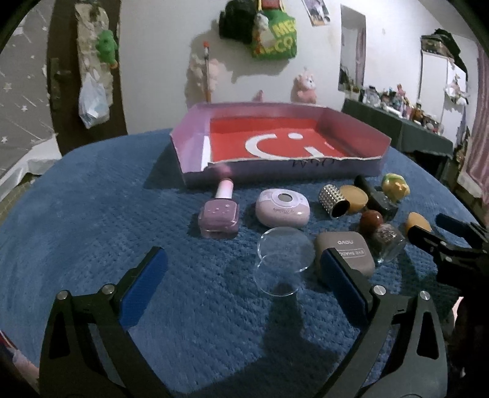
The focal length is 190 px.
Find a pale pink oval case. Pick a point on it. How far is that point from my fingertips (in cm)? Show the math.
Where the fingertips would meet: pixel (242, 244), depth ≈ 13.1 cm
Pale pink oval case: pixel (282, 207), depth ≈ 16.0 cm
Ahead = object depth − fingertip depth = 16.0 − 13.1 = 2.9 cm
Right of the fingertips ≈ 3.4 cm
Down from the fingertips ≈ -2.4 cm
Distance = √(ahead² + right² + down²) = √(2.9² + 3.4² + (-2.4)²) = 5.1 cm
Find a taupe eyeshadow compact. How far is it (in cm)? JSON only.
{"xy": [345, 251], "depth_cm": 12.4}
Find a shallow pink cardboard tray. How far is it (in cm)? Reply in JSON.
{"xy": [196, 147], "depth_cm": 32.9}
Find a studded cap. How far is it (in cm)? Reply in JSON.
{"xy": [333, 200], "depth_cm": 17.2}
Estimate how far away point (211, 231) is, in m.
0.157
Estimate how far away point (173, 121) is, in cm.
129.6
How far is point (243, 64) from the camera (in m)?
1.118
